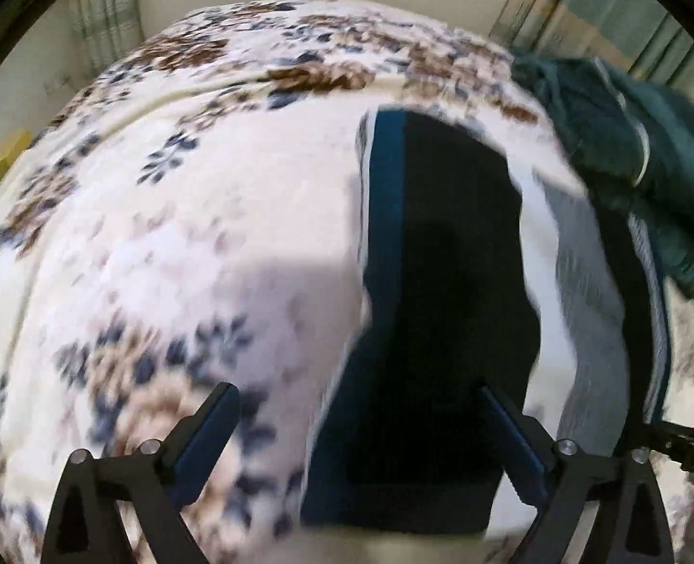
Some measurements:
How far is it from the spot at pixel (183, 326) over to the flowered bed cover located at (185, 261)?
4.8 centimetres
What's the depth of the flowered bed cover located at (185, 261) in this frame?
19.2 centimetres
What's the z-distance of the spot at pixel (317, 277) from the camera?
20.0 centimetres
